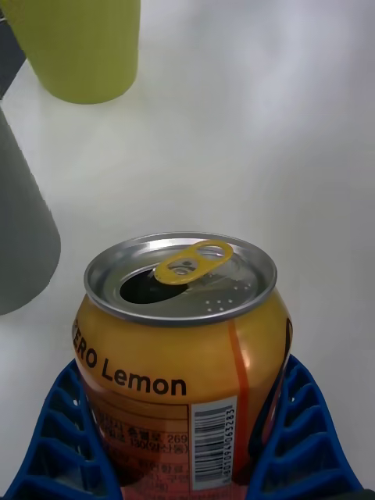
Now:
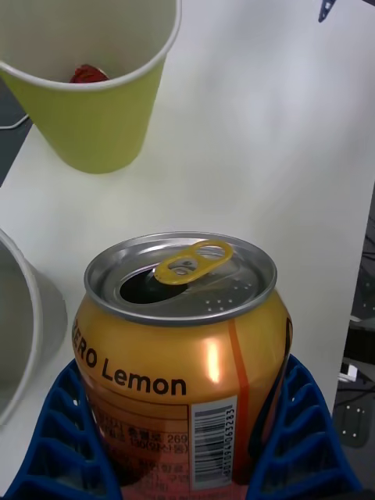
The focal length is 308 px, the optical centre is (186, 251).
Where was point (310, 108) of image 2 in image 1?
[308, 34]
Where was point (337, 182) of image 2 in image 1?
[349, 97]
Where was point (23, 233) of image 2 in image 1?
hidden
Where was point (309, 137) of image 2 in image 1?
[311, 59]
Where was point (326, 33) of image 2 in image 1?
out of view
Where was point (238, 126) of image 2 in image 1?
[234, 54]
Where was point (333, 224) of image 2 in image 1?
[353, 136]
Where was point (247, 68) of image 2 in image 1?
[236, 5]
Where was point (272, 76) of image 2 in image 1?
[263, 10]
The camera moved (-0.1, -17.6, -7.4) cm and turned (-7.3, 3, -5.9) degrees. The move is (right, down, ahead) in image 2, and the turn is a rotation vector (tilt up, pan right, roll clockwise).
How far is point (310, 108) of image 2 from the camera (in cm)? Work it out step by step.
Match in image 1: (308, 34)
Lens distortion: small
With the camera's turn undone = (308, 34) rotated by (7.3, -3, 5.9) degrees = (326, -10)
Parallax in y = -10 − 108 = -118 px
Pixels from centre = -10 − 251 = -261 px
Depth = (focal length × move down − pixels from centre × move ahead) ÷ parallax = (308 × (-17.6) − (-261) × (-7.4)) ÷ (-118) = (-5420.8 − 1931.4) ÷ (-118) = -7352.2 ÷ (-118) = 62.3 cm
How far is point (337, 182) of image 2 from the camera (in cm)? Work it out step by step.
Match in image 1: (349, 97)
Lens distortion: small
With the camera's turn undone = (349, 97) rotated by (7.3, -3, 5.9) degrees = (357, 68)
Parallax in y = 68 − 182 = -114 px
Pixels from centre = 68 − 251 = -183 px
Depth = (focal length × move down − pixels from centre × move ahead) ÷ parallax = (308 × (-17.6) − (-183) × (-7.4)) ÷ (-114) = (-5420.8 − 1354.2) ÷ (-114) = -6775 ÷ (-114) = 59.4 cm
